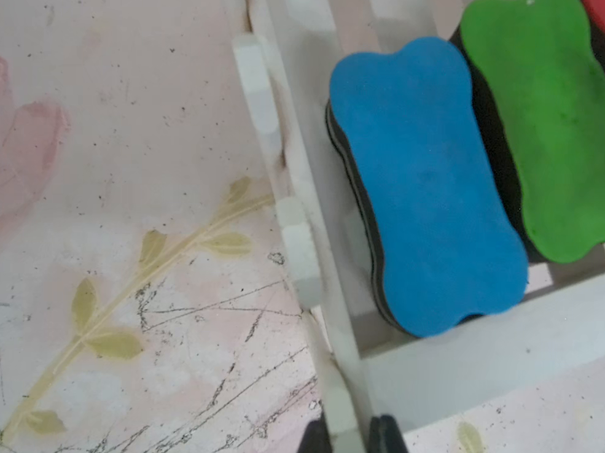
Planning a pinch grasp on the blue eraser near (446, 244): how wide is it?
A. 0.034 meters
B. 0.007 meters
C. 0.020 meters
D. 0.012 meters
A. 0.034 meters
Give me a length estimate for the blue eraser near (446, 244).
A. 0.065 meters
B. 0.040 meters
A. 0.065 meters
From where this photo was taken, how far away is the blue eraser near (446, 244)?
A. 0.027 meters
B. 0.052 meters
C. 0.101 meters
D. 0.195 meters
C. 0.101 meters
